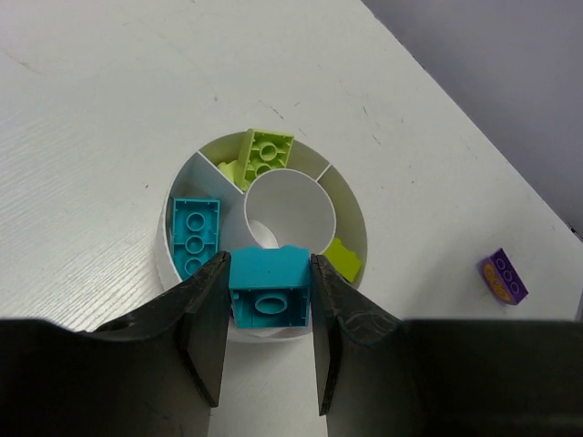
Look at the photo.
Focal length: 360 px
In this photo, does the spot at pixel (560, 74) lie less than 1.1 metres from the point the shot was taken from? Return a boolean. True
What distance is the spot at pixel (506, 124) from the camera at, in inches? 22.4 inches
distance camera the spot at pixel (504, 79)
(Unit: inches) 21.1 inches
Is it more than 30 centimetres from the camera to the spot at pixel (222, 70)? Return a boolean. True
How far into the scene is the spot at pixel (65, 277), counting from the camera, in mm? 265 millimetres
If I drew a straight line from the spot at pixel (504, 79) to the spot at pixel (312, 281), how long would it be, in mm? 570 millimetres
